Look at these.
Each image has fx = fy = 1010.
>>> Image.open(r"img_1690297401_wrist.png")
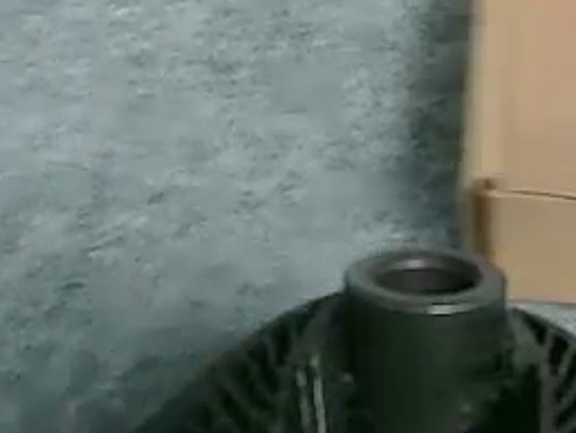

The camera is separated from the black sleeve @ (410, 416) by 11.0 centimetres.
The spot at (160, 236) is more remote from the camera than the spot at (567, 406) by 14.3 centimetres.
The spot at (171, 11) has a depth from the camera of 30.0 centimetres.
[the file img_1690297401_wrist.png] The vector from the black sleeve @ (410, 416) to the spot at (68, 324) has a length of 14.0 centimetres.
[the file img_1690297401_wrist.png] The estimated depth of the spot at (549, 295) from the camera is 21.5 centimetres.
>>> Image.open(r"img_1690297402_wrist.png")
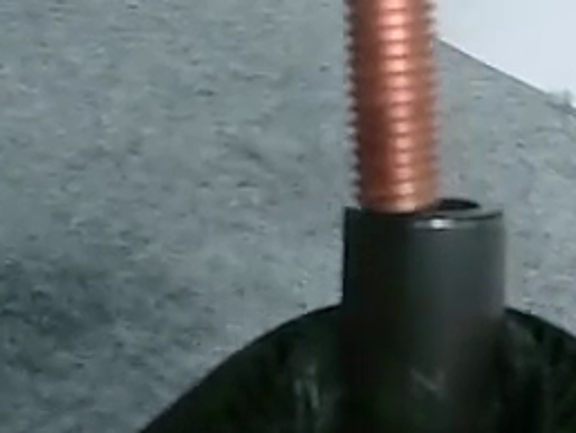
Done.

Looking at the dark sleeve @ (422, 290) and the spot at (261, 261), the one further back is the spot at (261, 261).
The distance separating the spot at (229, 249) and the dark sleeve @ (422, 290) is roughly 26.1 centimetres.
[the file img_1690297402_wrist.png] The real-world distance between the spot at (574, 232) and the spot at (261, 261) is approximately 13.5 centimetres.
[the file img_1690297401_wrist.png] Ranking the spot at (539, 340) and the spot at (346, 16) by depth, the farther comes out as the spot at (346, 16).
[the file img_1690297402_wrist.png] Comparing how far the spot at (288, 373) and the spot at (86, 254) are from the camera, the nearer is the spot at (288, 373).
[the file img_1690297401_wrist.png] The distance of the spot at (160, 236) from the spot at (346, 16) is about 8.6 centimetres.
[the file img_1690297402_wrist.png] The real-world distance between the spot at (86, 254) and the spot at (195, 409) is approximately 26.0 centimetres.
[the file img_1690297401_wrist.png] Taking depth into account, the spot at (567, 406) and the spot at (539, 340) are 1.4 centimetres apart.
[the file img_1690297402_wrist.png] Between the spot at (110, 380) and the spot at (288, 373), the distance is 20.6 centimetres.
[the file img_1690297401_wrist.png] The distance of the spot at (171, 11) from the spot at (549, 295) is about 14.5 centimetres.
